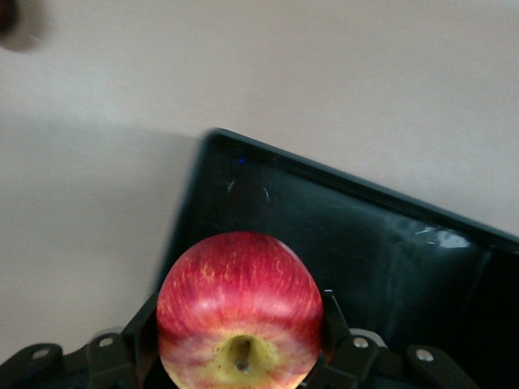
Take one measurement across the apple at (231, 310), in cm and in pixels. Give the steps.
Actual span ≈ 7.0 cm
Endpoints: (156, 310), (323, 310)
Apparent span = 323 − 156 = 167 px
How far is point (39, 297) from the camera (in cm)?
32.3
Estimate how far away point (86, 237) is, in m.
0.315
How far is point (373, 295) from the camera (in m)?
0.334
